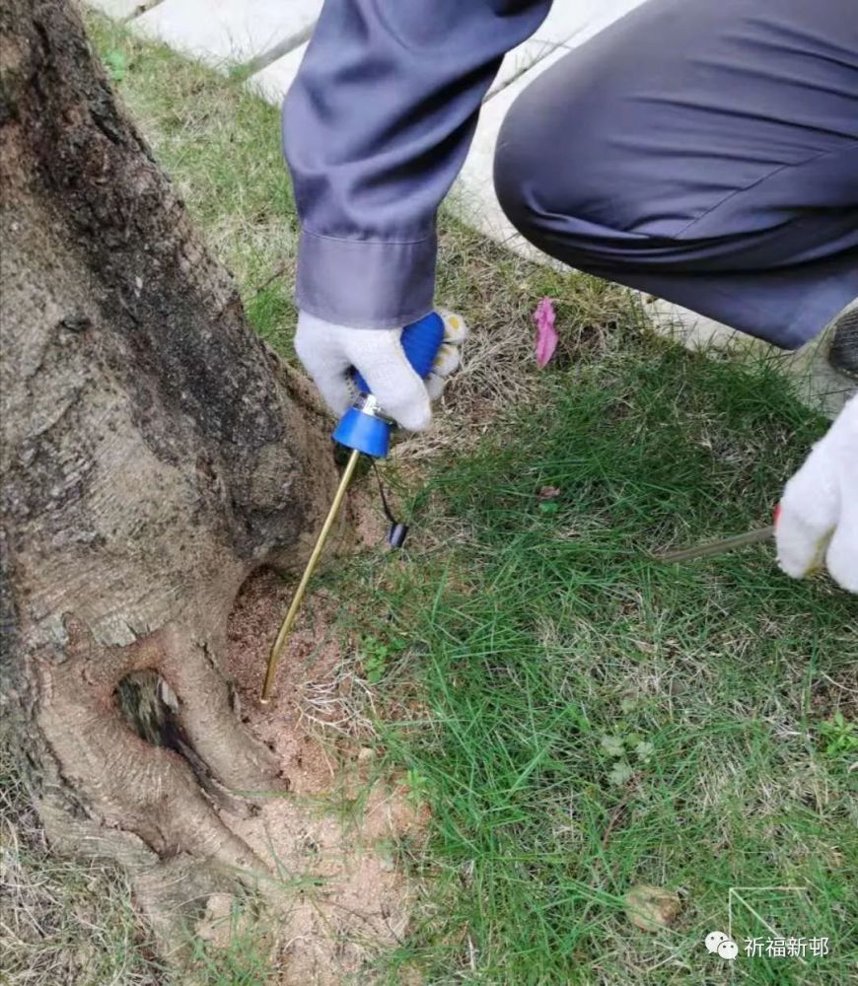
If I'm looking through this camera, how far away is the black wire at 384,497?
Somewhere near 46.1in.
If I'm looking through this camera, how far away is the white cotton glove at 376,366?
Somewhere near 38.7in.
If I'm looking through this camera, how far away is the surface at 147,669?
Somewhere near 38.8in.
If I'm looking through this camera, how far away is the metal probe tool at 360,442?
Somewhere near 39.4in.
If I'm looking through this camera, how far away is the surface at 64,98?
Somewhere near 33.3in.
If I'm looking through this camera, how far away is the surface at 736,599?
Somewhere near 45.0in.
